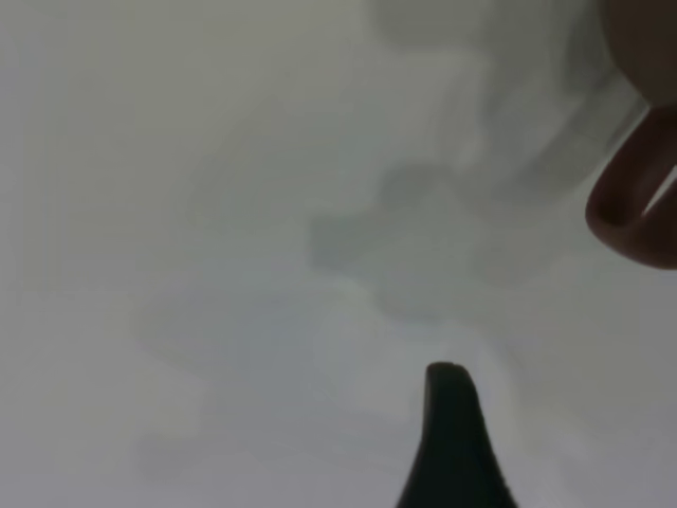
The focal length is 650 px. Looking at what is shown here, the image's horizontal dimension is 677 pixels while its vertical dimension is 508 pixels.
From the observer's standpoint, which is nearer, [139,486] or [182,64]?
[182,64]

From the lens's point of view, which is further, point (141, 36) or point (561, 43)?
point (141, 36)

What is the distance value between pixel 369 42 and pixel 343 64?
11 millimetres

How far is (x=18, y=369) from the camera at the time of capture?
297 millimetres

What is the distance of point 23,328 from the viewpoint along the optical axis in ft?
0.95

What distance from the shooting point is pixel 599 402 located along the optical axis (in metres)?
0.23

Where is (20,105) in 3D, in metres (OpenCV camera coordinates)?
(-0.125, -0.060, 0.253)

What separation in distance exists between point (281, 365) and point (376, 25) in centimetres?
13.4

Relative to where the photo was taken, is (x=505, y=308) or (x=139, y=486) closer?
(x=505, y=308)

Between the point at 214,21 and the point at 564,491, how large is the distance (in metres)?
0.22

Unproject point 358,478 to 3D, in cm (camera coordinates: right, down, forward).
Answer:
(0.5, 9.1, 27.2)

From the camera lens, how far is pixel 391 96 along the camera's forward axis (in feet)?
0.71

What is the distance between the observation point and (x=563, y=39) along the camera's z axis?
0.658 feet

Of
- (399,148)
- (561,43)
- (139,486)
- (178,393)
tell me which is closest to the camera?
(561,43)

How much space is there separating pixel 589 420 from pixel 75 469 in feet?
0.76

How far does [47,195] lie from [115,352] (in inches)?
2.82

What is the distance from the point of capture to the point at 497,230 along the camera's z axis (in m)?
0.22

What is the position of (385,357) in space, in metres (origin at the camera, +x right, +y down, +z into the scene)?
(0.015, 0.037, 0.250)

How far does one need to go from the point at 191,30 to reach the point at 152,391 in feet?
0.49

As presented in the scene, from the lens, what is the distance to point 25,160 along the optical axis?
0.26m

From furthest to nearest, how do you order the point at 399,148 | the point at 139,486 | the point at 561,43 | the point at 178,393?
the point at 139,486
the point at 178,393
the point at 399,148
the point at 561,43

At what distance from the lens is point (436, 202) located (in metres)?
0.23

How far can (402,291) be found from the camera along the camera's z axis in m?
0.24
